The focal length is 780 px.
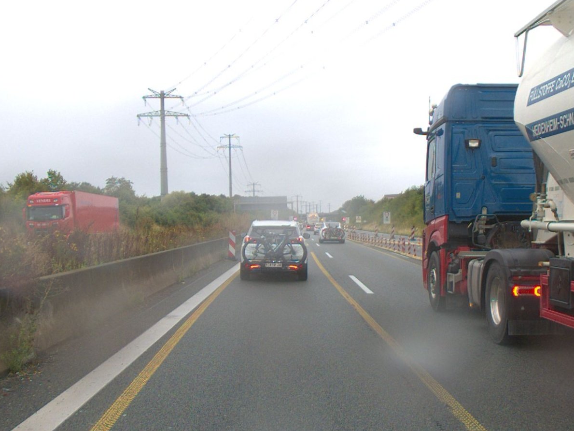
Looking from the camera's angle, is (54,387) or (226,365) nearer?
(54,387)

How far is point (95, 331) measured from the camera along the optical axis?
10.9m

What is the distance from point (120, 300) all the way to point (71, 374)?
530 cm

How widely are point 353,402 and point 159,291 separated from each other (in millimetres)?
10356

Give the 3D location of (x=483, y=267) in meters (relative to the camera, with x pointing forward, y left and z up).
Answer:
(11.10, -2.79, -0.70)

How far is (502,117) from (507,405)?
277 inches

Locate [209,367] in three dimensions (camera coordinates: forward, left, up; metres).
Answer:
(8.31, 0.82, -1.55)

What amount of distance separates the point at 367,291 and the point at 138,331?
8.00m

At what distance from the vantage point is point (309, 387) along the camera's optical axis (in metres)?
7.27

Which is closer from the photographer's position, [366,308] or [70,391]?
[70,391]

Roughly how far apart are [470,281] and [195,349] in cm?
483

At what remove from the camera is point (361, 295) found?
16.8 m

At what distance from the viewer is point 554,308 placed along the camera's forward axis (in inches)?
353

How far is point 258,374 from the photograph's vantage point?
8.03 m

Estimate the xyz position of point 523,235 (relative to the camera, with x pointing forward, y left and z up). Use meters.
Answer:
(13.00, -3.94, -0.32)

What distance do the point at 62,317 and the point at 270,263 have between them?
10440 mm

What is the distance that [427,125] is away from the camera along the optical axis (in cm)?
1411

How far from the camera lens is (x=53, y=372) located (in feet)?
26.1

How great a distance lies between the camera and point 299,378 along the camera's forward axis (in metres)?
7.76

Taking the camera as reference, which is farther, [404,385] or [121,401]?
[404,385]

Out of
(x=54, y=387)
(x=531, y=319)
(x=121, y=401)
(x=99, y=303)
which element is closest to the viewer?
(x=121, y=401)

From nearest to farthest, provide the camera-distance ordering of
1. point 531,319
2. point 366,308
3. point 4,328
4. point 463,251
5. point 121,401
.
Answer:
point 121,401 < point 4,328 < point 531,319 < point 463,251 < point 366,308

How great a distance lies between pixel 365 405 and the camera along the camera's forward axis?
6612mm
